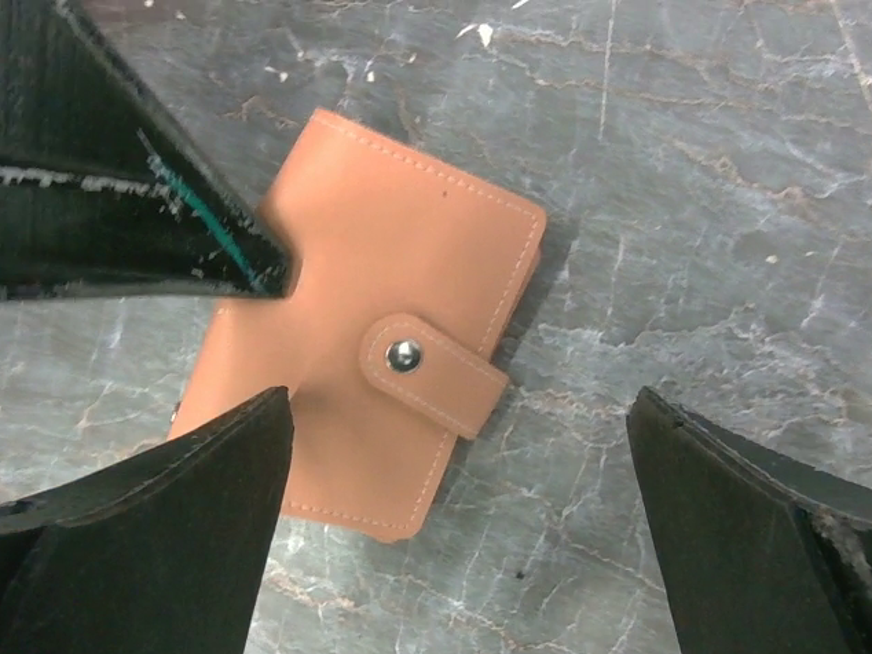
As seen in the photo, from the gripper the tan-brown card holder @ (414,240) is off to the left.
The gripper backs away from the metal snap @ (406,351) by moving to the right.
